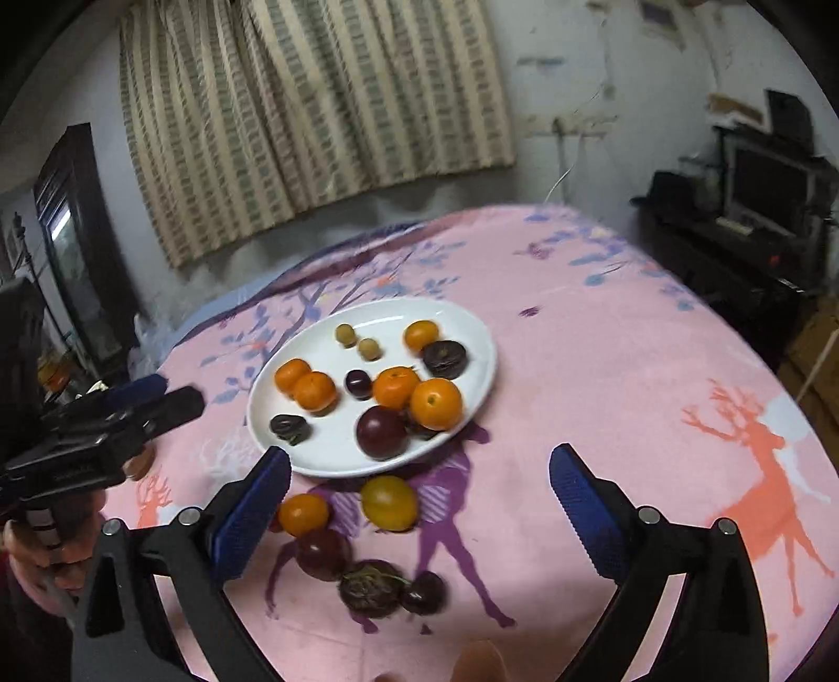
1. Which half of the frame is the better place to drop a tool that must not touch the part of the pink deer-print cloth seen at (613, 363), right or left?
Left.
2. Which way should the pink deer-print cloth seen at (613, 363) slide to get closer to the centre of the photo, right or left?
Left.
